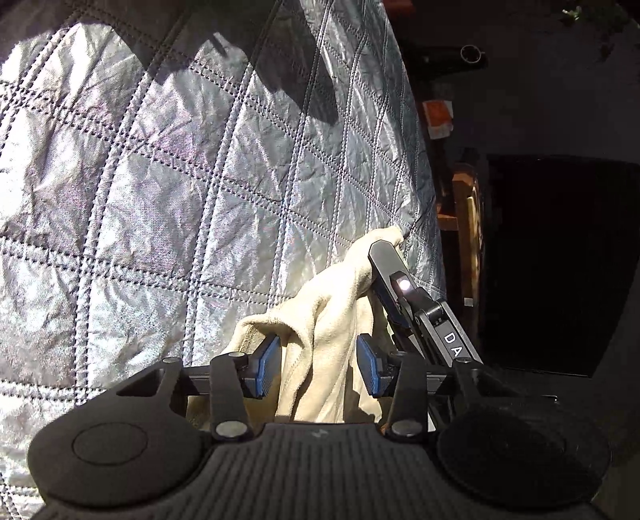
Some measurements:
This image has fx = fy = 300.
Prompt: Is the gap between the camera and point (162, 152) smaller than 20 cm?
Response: yep

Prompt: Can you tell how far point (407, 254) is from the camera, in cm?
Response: Maybe 33.2 cm.

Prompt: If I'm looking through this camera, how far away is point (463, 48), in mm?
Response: 643 mm from the camera.

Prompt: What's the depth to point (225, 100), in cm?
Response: Close to 12.7 cm.

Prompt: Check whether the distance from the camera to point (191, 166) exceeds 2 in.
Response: yep

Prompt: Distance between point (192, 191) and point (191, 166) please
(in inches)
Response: I'd say 0.5 in.

